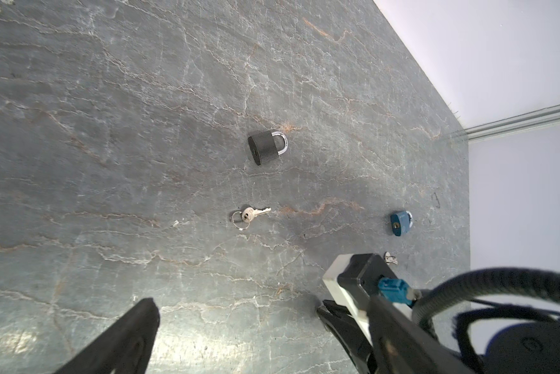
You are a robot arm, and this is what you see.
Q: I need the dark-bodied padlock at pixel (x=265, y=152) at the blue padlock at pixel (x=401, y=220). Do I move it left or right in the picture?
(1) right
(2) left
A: 1
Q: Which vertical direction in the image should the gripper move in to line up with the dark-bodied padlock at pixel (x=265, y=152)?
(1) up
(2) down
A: 1
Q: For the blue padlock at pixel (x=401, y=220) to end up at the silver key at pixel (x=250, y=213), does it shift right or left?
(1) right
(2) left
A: 2
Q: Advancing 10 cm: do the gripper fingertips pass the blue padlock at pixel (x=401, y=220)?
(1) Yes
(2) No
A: 2
